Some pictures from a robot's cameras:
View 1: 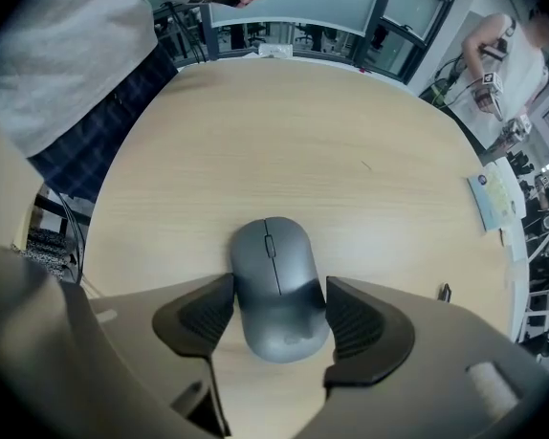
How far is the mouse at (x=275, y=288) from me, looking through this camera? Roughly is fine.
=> The depth is 9 cm.
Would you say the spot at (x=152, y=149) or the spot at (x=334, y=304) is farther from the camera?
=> That would be the spot at (x=152, y=149).
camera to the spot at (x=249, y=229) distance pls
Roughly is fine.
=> Looks like 10 cm.
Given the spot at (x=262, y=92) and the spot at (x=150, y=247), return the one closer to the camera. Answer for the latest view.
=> Looks like the spot at (x=150, y=247).
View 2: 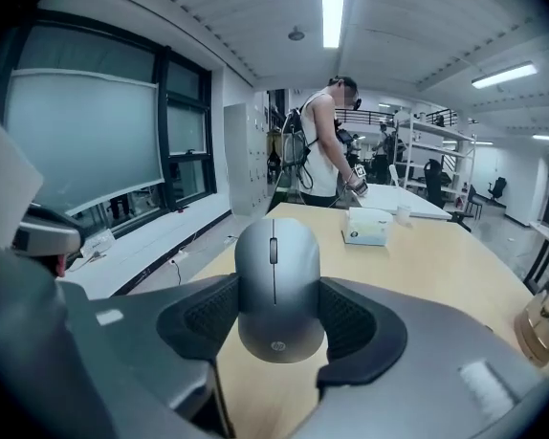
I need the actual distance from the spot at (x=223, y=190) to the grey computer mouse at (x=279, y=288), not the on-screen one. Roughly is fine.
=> Close to 262 cm.
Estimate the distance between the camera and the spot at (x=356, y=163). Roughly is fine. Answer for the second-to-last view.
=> That's 15 cm.
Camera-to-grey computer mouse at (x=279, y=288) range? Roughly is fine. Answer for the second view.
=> Estimated at 9 cm.
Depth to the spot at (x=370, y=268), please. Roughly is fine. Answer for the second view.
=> It's about 31 cm away.
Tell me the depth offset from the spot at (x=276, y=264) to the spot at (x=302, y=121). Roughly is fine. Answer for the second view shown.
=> The spot at (x=302, y=121) sits 69 cm further back.
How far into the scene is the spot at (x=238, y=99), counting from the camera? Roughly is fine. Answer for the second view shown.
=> About 219 cm from the camera.
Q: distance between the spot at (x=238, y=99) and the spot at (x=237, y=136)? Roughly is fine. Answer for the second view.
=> It's about 104 cm.
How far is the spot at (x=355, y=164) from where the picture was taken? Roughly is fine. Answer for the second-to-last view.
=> I'd estimate 15 cm.
